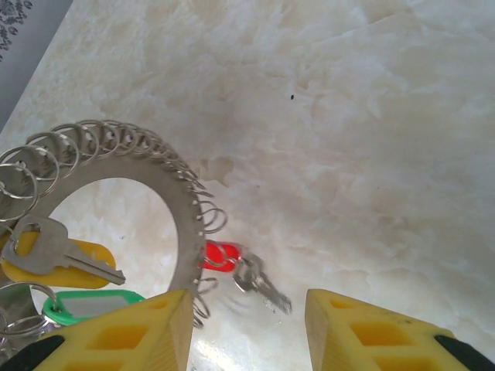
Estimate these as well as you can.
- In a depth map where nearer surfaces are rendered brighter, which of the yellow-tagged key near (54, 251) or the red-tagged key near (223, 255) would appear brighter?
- The yellow-tagged key
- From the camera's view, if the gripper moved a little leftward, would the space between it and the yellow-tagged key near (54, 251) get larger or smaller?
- Smaller
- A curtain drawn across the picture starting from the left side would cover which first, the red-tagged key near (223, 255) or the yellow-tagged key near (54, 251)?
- The yellow-tagged key
